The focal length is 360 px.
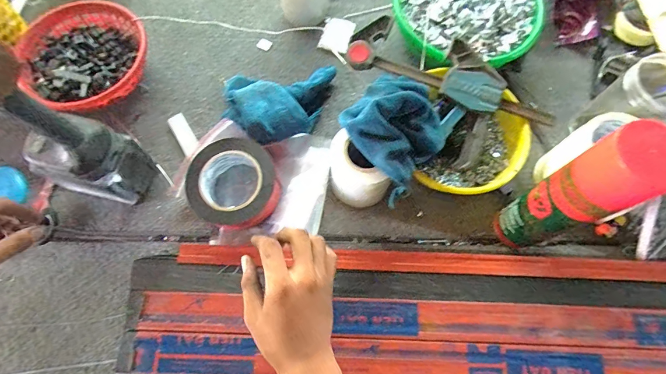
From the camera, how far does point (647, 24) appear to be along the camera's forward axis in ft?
1.902

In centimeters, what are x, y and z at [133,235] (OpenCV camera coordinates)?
(-28.0, 6.7, 50.8)

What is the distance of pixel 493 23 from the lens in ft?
1.751

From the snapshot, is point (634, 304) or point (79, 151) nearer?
point (79, 151)

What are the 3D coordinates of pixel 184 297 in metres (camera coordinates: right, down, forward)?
(-0.190, 0.142, 0.465)

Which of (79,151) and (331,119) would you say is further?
(331,119)

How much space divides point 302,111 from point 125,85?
253mm

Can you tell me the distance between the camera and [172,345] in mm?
451

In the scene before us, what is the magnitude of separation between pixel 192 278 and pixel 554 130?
1.916 ft

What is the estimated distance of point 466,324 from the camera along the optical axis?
0.460 m

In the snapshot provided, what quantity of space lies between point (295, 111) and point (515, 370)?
0.446 meters

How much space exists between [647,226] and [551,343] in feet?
0.624

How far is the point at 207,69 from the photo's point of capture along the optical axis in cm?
59.4

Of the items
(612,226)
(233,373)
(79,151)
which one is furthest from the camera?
(612,226)

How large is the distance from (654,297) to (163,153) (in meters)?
0.709

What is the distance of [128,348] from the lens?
45.3 cm

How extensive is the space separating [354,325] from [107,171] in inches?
13.99

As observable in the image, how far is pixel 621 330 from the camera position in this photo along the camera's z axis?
457 mm

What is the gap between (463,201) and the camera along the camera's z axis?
531 millimetres

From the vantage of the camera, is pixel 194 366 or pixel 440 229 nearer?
pixel 194 366

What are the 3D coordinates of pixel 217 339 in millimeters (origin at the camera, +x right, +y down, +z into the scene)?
(-145, 191, 454)

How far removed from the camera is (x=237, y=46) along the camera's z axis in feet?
2.022

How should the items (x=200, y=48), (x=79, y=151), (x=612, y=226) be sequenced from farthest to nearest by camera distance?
(x=200, y=48) → (x=612, y=226) → (x=79, y=151)
